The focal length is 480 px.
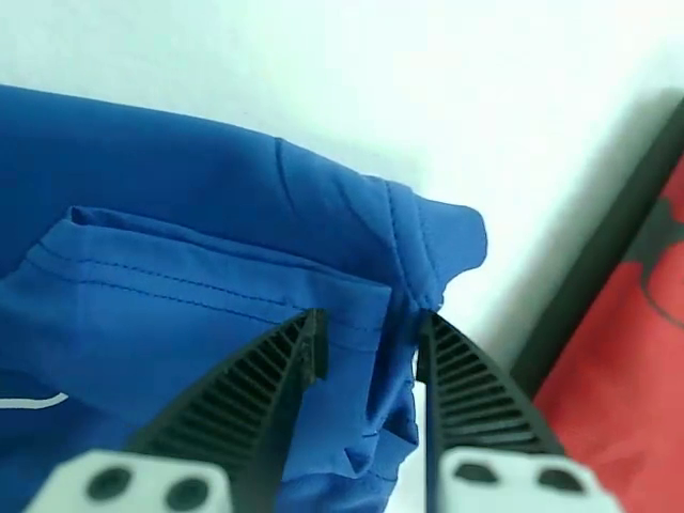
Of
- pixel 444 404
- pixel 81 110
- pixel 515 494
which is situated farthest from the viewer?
pixel 81 110

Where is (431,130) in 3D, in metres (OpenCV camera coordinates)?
(0.024, -0.038, 0.147)

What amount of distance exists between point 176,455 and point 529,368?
0.112 meters

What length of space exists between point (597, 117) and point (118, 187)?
14.3 centimetres

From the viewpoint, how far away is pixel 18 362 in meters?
0.146

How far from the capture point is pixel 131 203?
0.458 feet

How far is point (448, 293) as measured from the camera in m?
0.157

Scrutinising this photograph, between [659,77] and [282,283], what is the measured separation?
5.08 inches

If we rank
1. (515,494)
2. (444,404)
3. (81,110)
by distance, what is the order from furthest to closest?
(81,110)
(444,404)
(515,494)

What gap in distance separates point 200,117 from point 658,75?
0.138 m

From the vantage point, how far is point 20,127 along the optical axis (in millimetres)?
133

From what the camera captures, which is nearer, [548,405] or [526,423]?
[526,423]

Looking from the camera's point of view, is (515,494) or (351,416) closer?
(515,494)

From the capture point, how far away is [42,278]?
140 millimetres

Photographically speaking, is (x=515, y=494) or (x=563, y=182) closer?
(x=515, y=494)

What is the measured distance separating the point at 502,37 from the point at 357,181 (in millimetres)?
62

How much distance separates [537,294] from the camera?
157mm

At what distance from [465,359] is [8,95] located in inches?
5.55

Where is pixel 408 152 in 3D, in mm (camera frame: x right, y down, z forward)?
(17, -32, 148)

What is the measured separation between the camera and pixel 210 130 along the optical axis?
0.133 metres

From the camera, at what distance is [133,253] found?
0.140m

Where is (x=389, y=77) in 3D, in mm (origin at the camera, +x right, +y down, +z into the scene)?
(11, -53, 143)

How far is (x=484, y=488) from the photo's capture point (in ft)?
0.233
